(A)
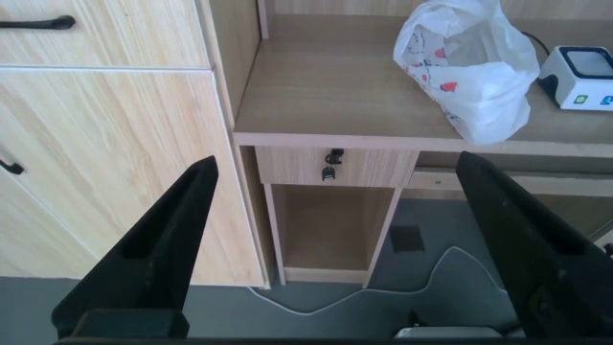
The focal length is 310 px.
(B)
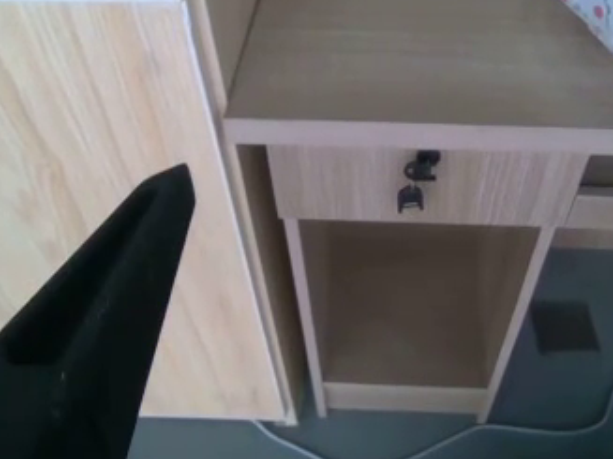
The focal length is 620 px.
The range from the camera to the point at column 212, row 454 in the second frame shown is 102.8 cm.
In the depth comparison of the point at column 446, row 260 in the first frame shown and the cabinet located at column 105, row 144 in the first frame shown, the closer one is the cabinet located at column 105, row 144 in the first frame shown.
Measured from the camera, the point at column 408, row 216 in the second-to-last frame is 117.5 cm away.
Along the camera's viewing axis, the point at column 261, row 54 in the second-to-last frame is 66.3 cm out.
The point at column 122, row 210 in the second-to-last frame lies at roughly 66.9 cm from the camera.
